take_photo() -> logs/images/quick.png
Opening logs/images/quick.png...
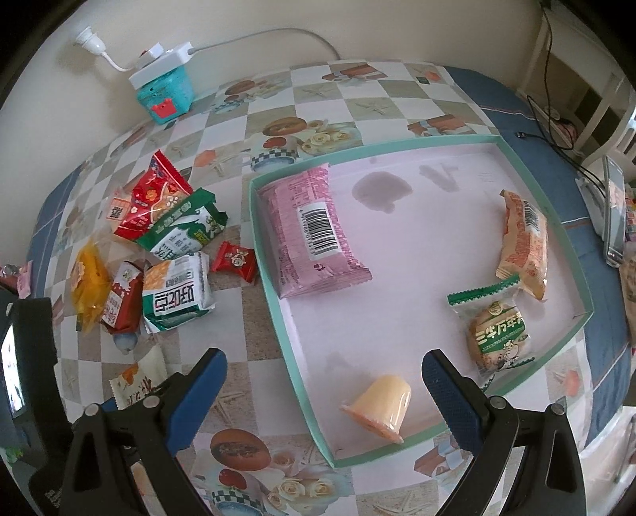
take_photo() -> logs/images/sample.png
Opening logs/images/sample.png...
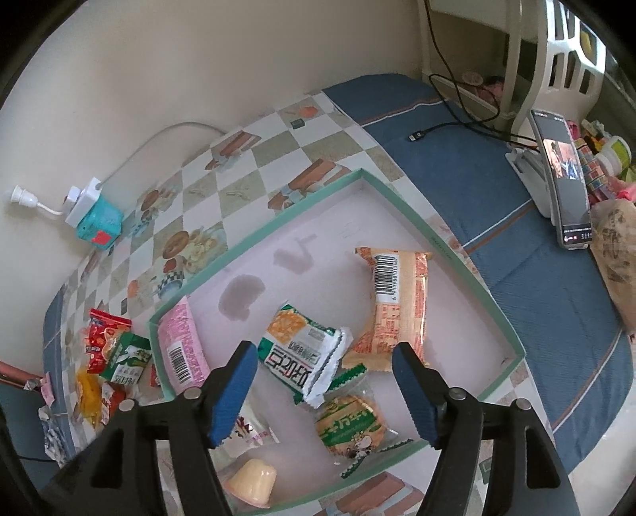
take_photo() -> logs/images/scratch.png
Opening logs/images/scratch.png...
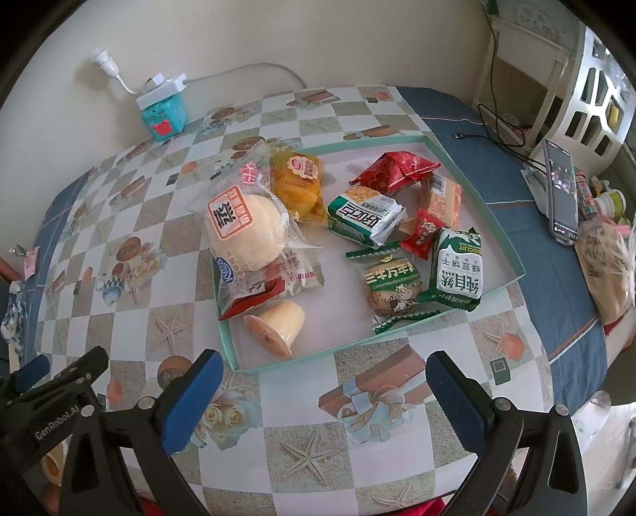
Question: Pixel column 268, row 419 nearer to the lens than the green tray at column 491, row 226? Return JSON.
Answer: {"estimate": true}

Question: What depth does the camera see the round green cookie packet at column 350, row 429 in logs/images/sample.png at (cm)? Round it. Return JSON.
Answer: {"estimate_cm": 15}

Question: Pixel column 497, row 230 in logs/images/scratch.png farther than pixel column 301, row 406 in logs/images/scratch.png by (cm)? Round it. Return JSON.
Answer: {"estimate_cm": 4}

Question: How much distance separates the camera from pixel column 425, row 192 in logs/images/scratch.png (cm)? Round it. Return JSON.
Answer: {"estimate_cm": 23}

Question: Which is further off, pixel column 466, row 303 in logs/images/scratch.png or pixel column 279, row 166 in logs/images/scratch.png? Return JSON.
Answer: {"estimate": "pixel column 279, row 166 in logs/images/scratch.png"}

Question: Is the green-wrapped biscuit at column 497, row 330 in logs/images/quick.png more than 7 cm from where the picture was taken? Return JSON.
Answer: {"estimate": true}

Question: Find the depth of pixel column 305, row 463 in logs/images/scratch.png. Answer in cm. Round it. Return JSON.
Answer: {"estimate_cm": 15}

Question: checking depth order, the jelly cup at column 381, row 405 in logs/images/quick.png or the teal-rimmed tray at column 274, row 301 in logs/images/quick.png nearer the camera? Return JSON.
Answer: {"estimate": "jelly cup"}

